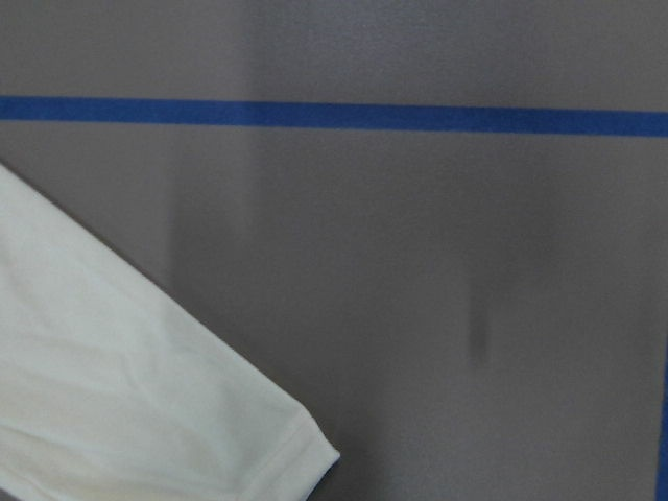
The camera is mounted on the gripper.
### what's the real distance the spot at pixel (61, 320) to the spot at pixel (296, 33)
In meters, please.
0.167

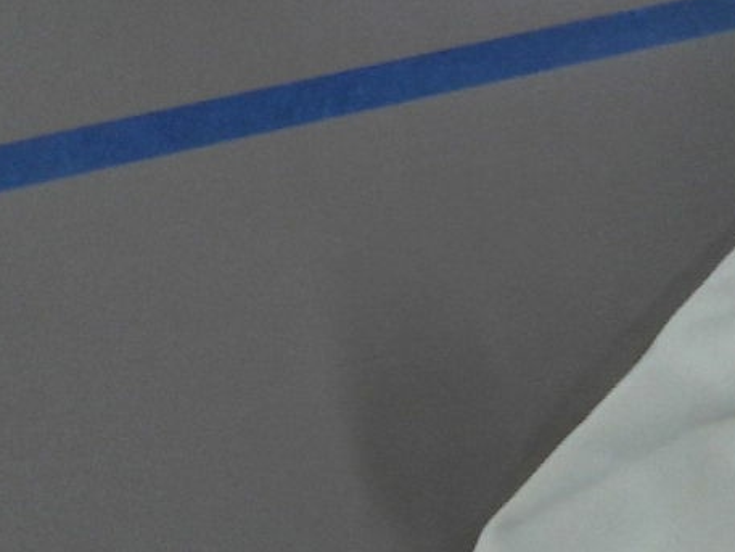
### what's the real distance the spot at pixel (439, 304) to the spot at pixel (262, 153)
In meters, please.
0.052

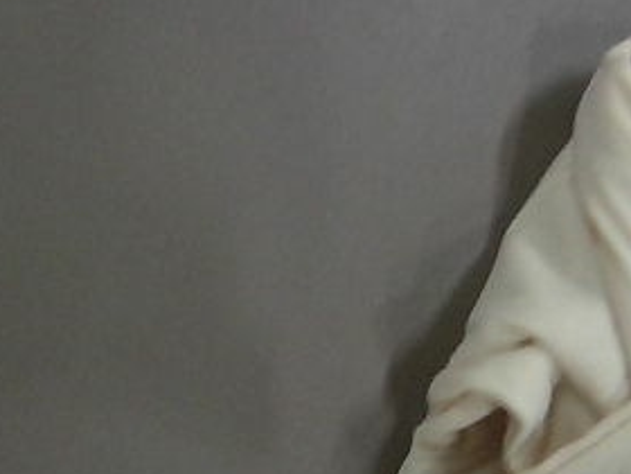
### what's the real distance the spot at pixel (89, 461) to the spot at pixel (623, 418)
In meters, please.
0.112

